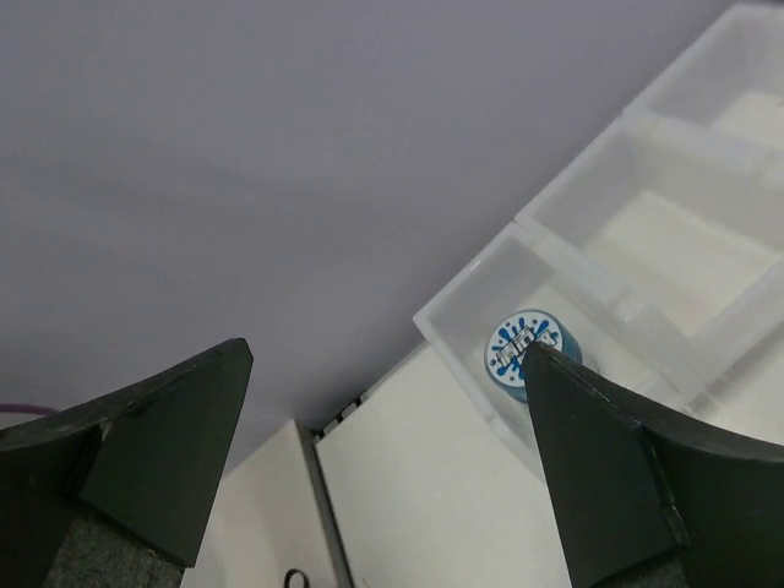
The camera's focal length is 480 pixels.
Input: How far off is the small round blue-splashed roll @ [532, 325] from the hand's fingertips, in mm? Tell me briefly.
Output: 221 mm in a straight line.
